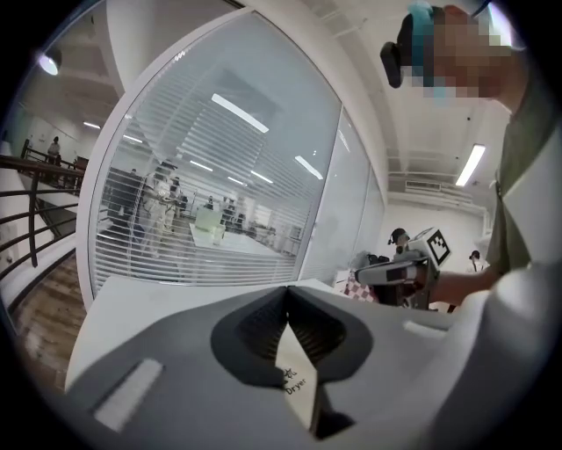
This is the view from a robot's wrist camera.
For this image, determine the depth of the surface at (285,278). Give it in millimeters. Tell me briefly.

The range from the camera to the surface at (285,278) is 796 millimeters.

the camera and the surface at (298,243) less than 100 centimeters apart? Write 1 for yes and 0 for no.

1

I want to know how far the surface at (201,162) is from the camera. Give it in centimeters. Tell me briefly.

Looking through the camera, the surface at (201,162) is about 40.9 centimeters away.

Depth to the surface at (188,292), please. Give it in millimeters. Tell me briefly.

Looking through the camera, the surface at (188,292) is about 378 millimeters away.

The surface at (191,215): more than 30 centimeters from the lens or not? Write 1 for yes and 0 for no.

1

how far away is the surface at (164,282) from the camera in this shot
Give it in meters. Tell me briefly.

The depth of the surface at (164,282) is 0.357 meters.

